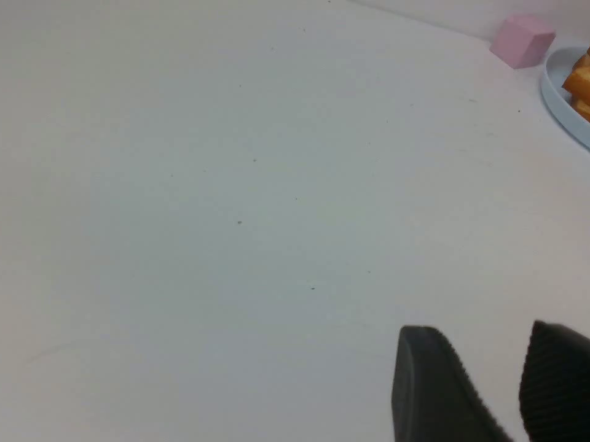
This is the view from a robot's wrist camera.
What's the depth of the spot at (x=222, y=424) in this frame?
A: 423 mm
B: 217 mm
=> B
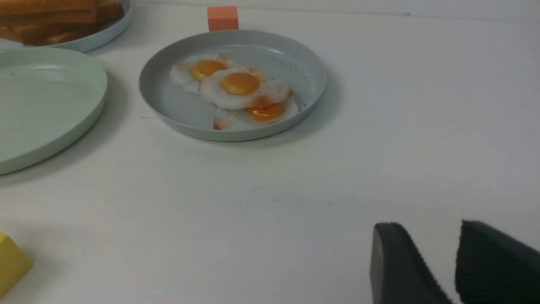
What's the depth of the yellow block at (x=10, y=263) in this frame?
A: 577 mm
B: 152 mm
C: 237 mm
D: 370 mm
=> C
